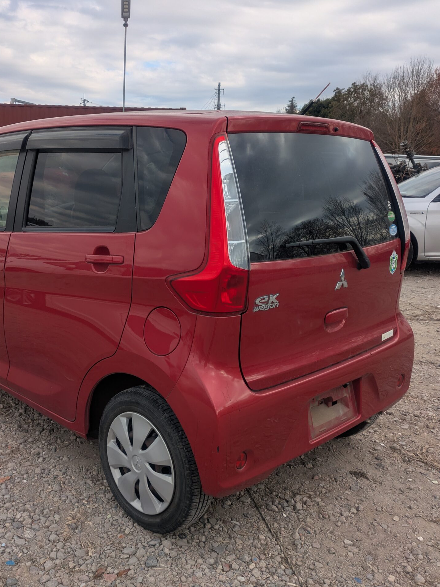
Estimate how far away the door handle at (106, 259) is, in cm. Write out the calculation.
Edge pixels: (85, 259), (123, 260)
Physical size ≈ 14.0 cm
Apparent size = sqrt((123 - 85)^2 + (260 - 259)^2) = 38 px
Focal length ≈ 560 px
Distance from the camera = focal length * physical size / apparent size = 560 * 14.0 / 38 = 206.3 cm
